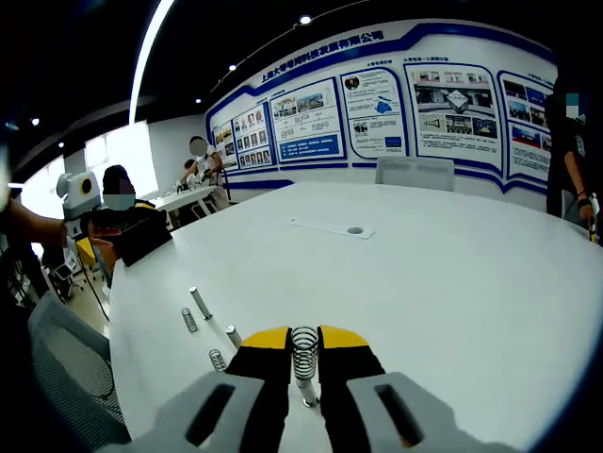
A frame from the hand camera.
**Question:** Estimate, in the real 3D scene, the distance from the surface at (410, 286) to the surface at (147, 261). Tell me briefly.
**Answer:** Close to 71 centimetres.

**Question:** Does the surface at (203, 128) or the coil spring located at (303, 354) sit farther from the camera? Tell me briefly.
**Answer:** It's the surface at (203, 128).

**Question:** Camera distance of the surface at (410, 286)? Tell me briefly.
**Answer:** About 27 centimetres.

**Question:** Depth estimate for the surface at (404, 97), please. Tell me briefly.
**Answer:** It's roughly 146 centimetres from the lens.

**Question:** Identify the one closer to the camera: the surface at (147, 261) or the surface at (399, 86). Tell me briefly.
**Answer:** The surface at (147, 261) is closer.

**Question:** Estimate the distance that separates the surface at (399, 86) and the coil spring located at (303, 354). Tell me briefly.
**Answer:** Best guess: 225 centimetres.

